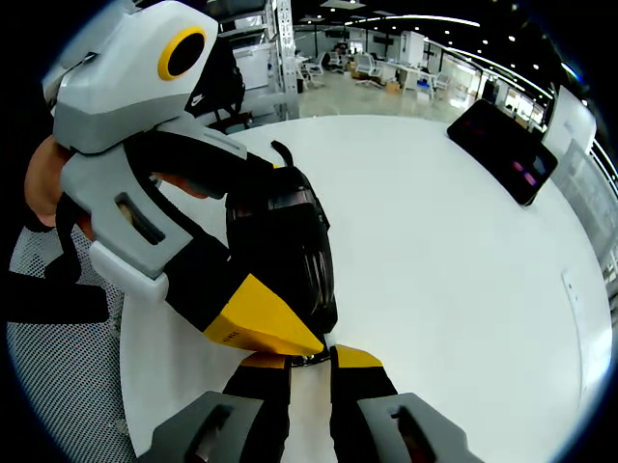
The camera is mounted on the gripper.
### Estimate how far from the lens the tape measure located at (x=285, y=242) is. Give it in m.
0.090 meters

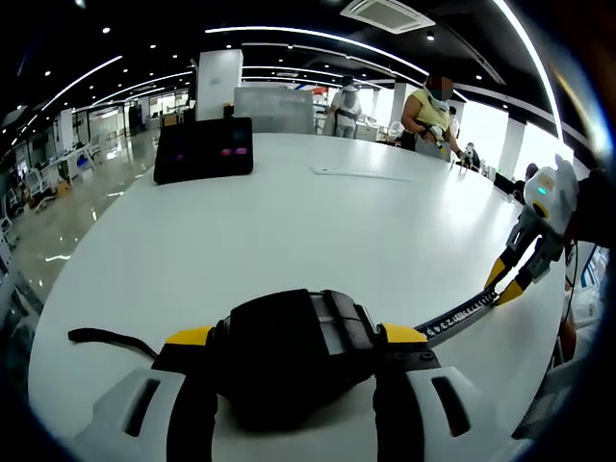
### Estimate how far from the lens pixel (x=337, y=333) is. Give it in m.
0.068 meters

